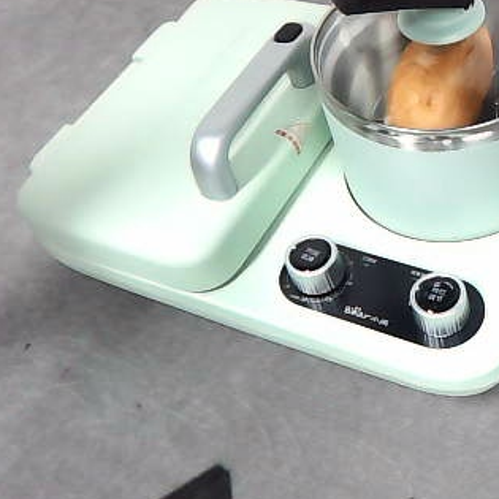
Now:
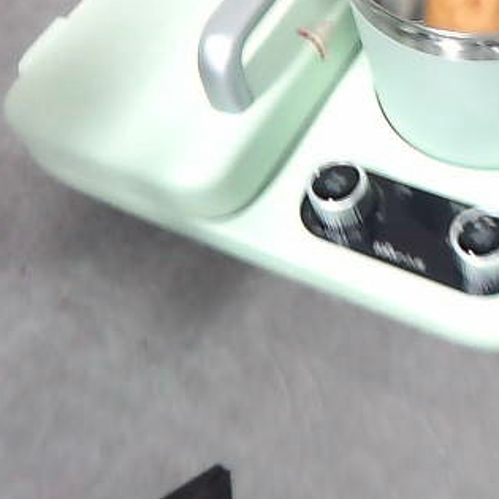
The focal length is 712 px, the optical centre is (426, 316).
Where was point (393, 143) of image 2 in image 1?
[361, 221]
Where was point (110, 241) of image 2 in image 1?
[108, 316]
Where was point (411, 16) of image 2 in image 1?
[374, 116]
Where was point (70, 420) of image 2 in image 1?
[70, 476]
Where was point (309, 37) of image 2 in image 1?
[287, 135]
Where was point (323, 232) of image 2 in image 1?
[299, 298]
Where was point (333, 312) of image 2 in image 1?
[310, 370]
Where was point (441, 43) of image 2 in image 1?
[399, 138]
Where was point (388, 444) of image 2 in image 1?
[361, 484]
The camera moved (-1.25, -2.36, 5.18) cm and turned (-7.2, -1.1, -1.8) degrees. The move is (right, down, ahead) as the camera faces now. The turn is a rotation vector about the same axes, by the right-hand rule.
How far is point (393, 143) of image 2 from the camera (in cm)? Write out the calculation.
Same point in image 1: (361, 221)
Lens distortion: small
Without the rotation = (361, 221) rotated by (7.2, 1.1, 1.8) degrees = (378, 126)
Disparity in y = 126 - 143 = -17 px
Pixels from centre = 126 - 316 = -190 px
Depth = (focal length · move down - pixels from centre · move ahead) / disparity = (712 · (-2.36) - (-190) · 5.18) / (-17) = (-1680.32 - (-984.2)) / (-17) = -696.12 / (-17) = 40.9 cm
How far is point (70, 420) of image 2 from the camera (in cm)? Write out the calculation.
Same point in image 1: (70, 476)
Lens distortion: small
Without the rotation = (70, 476) rotated by (7.2, 1.1, 1.8) degrees = (90, 372)
Disparity in y = 372 - 420 = -48 px
Pixels from centre = 372 - 316 = 56 px
Depth = (focal length · move down - pixels from centre · move ahead) / disparity = (712 · (-2.36) - 56 · 5.18) / (-48) = (-1680.32 - 290.08) / (-48) = -1970.4 / (-48) = 41.1 cm
